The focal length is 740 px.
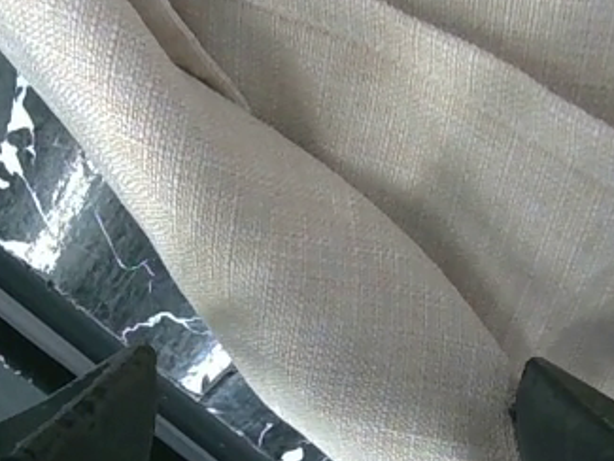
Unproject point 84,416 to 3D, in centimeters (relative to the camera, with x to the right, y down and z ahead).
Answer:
(-3.3, 2.7, 10.9)

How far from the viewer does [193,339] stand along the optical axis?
206mm

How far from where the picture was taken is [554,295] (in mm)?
150

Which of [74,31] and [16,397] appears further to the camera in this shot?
[16,397]

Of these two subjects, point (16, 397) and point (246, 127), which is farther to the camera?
point (16, 397)

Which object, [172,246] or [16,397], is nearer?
[172,246]

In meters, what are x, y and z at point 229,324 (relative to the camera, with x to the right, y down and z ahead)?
(-0.015, 0.019, 0.147)

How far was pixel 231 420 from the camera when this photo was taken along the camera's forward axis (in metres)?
0.217

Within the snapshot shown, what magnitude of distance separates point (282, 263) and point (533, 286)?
0.173ft

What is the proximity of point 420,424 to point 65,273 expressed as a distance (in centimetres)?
11.7

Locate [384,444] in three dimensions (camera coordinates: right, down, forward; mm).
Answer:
(15, 43, 145)

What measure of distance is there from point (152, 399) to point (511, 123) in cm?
8.8

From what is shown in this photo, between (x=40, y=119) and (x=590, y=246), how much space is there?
13.3 cm

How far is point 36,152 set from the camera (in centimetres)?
19.3

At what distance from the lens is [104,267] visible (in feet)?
0.672

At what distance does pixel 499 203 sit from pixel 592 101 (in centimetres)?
2.6

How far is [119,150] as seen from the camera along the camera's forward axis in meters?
0.141

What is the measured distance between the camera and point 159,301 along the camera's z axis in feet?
0.668

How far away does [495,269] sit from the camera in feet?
0.501

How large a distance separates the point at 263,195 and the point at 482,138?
4.4cm

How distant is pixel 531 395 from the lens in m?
0.132
